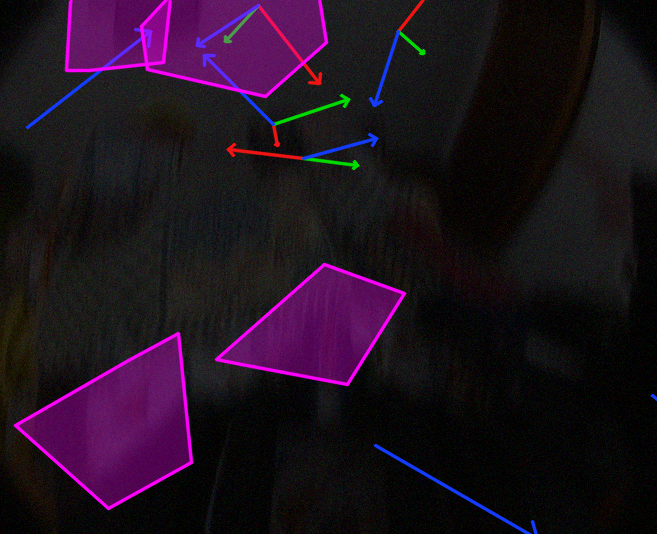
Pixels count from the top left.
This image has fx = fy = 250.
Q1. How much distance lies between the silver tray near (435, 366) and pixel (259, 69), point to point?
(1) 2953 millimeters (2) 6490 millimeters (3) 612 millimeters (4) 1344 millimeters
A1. 4

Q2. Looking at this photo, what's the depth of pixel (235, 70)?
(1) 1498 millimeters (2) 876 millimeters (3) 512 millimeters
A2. 2

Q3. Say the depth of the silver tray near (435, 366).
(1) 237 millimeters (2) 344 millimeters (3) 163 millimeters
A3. 3

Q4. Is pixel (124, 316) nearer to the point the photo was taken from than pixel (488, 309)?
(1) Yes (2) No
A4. 2

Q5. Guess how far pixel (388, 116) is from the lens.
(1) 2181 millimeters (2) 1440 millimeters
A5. 2

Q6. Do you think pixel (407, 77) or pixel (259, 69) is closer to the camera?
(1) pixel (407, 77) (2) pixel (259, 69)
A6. 2

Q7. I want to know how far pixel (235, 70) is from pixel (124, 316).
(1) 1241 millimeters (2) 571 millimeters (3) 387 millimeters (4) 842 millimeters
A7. 1

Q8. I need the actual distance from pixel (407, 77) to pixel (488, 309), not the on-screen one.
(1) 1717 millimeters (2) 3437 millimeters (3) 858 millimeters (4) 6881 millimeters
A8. 1

